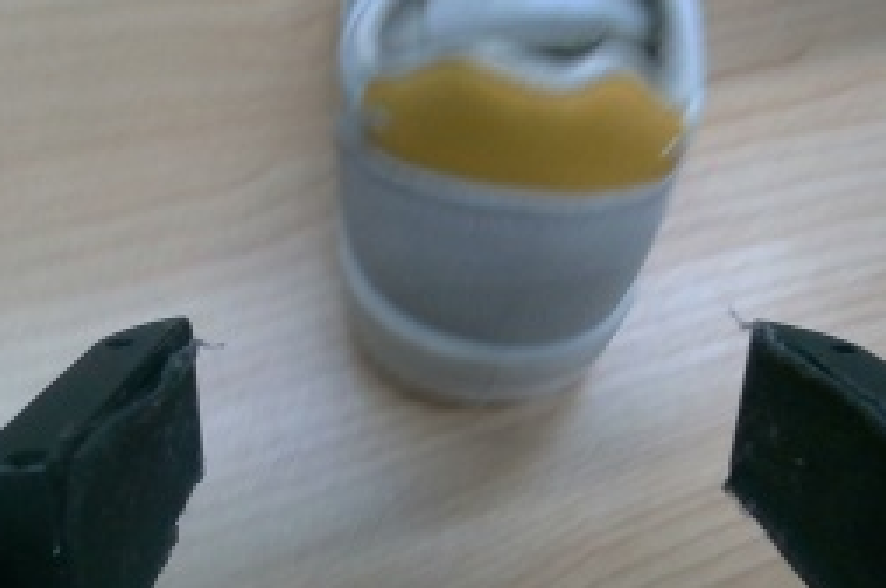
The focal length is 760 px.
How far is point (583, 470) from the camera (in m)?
0.151
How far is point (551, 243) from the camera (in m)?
0.114
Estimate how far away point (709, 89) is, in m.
0.207
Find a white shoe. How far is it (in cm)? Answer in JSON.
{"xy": [474, 106], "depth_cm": 10.3}
